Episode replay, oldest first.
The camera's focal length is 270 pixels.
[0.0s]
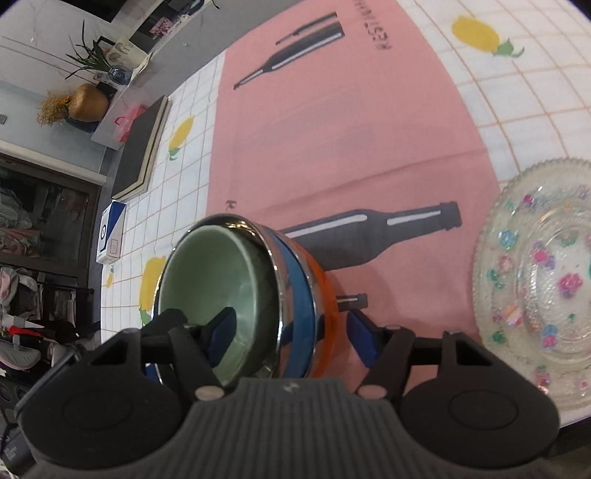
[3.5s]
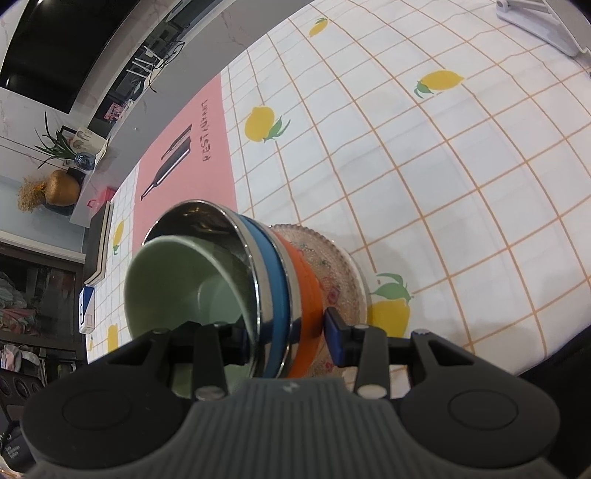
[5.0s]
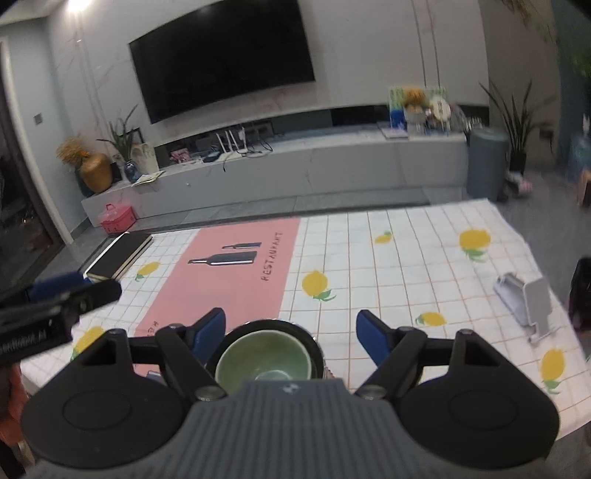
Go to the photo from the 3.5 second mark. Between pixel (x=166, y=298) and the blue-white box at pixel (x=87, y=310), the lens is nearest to pixel (x=166, y=298).
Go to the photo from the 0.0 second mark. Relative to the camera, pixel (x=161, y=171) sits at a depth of 17 in.
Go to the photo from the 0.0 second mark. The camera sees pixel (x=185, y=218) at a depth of 14 in.
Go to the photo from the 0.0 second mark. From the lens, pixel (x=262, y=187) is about 11 in away.
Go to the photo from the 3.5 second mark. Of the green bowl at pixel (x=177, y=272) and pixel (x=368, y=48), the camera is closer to the green bowl at pixel (x=177, y=272).
